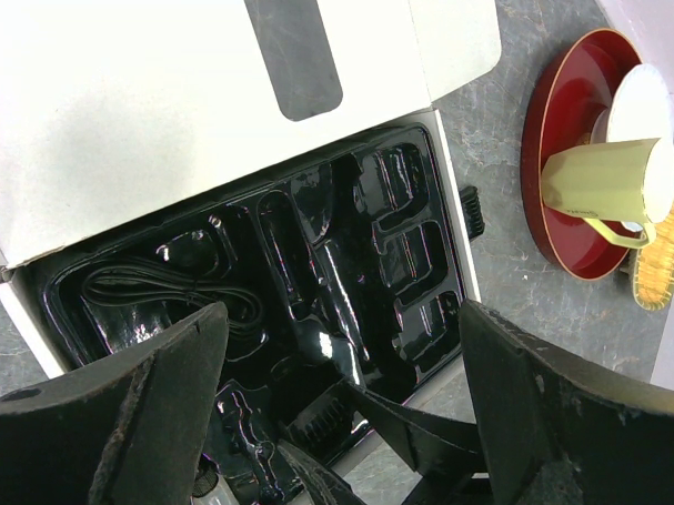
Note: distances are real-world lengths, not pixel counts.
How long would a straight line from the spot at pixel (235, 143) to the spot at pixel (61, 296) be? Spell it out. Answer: Eleven centimetres
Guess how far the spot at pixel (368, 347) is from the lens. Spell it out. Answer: Thirty-two centimetres
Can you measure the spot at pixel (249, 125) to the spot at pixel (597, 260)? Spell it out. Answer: Fifty-four centimetres
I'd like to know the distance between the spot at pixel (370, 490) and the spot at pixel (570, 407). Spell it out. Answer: Thirty-seven centimetres
